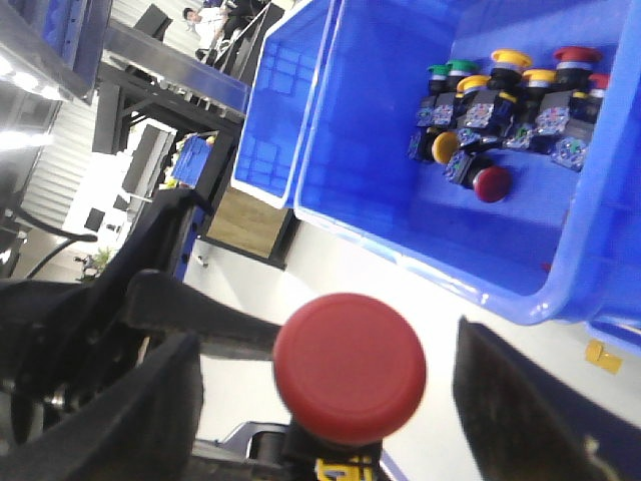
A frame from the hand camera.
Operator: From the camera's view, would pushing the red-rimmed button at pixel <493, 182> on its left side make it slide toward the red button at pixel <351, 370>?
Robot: no
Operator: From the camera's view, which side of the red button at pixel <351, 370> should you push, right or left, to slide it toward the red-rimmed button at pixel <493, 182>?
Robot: left
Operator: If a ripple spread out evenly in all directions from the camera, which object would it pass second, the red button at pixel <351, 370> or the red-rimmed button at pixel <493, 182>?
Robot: the red-rimmed button
